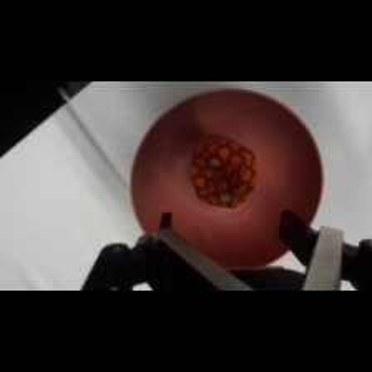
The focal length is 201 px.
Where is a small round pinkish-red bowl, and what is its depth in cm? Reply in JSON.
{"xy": [166, 142], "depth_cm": 20.8}
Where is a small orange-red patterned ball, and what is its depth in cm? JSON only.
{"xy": [223, 172], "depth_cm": 22.6}
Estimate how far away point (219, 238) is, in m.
0.23
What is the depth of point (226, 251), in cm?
22.2
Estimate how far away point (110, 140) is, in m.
0.23
